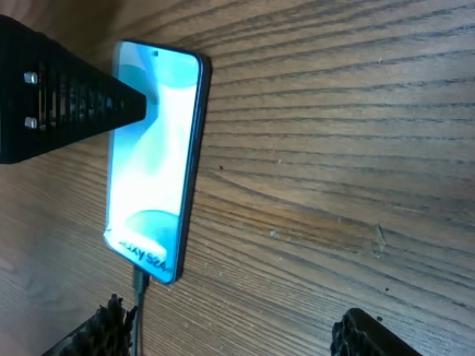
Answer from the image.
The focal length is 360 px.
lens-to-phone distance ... 23 centimetres
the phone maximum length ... 16 centimetres
